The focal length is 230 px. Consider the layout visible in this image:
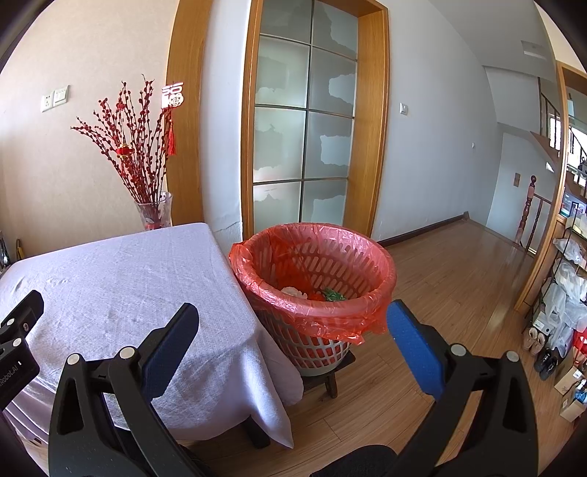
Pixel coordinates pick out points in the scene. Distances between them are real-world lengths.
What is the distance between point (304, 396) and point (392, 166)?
1637 millimetres

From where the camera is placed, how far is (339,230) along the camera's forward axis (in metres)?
0.51

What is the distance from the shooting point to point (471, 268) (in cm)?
168.5

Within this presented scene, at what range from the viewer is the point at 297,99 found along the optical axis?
131.0cm

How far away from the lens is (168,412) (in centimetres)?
18.7

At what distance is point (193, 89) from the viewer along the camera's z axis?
2.472 ft

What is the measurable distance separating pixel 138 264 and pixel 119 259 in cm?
6.1

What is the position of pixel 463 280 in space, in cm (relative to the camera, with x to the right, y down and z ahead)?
(145.4, 35.7, 150.6)

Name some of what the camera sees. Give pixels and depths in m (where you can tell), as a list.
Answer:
- red bag liner [316,279]: 0.570 m
- glass door [305,147]

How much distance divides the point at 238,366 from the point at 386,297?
0.23m

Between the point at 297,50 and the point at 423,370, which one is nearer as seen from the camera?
the point at 423,370

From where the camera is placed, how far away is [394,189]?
1714 mm

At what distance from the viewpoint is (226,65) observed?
0.78m

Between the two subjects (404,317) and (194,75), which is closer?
(404,317)

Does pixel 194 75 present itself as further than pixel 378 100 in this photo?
No

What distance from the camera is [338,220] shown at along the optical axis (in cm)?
192.6

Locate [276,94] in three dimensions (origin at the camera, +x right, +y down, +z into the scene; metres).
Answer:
(-0.106, -0.917, 1.226)

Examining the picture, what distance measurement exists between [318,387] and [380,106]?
1713mm
